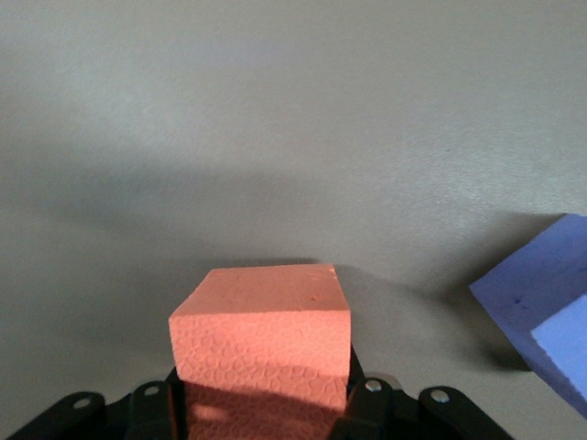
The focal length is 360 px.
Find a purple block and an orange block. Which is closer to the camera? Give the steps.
Purple block: pixel (530, 292), depth ≈ 14.4 cm
Orange block: pixel (261, 334), depth ≈ 11.3 cm
Depths: 11.3 < 14.4
Answer: orange block
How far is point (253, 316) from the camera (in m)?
0.112
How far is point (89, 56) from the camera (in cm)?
18.7
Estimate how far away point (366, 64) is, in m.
0.177
